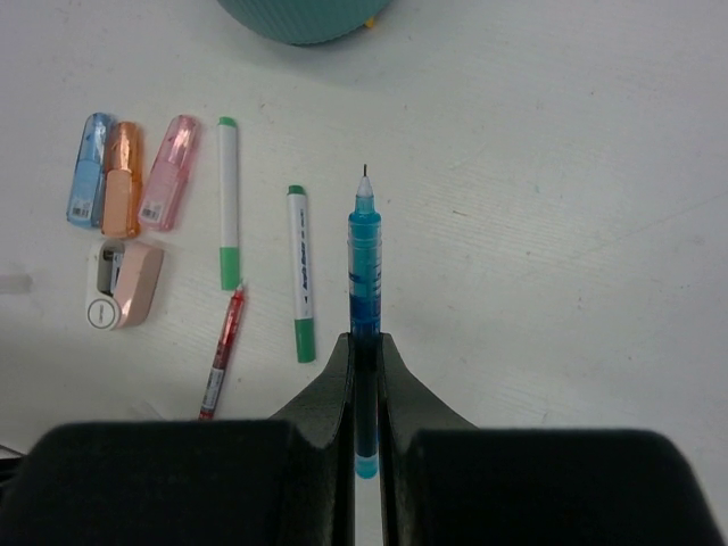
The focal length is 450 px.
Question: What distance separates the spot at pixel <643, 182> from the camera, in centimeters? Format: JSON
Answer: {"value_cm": 28.6}

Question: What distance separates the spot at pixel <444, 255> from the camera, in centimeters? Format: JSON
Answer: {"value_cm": 30.3}

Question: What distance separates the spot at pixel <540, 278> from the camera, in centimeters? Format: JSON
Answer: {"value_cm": 29.5}

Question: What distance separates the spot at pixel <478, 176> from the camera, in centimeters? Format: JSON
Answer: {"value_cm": 30.0}

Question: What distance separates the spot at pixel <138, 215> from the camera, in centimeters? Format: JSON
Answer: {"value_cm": 31.9}

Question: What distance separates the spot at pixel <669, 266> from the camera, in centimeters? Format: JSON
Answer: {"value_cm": 28.4}

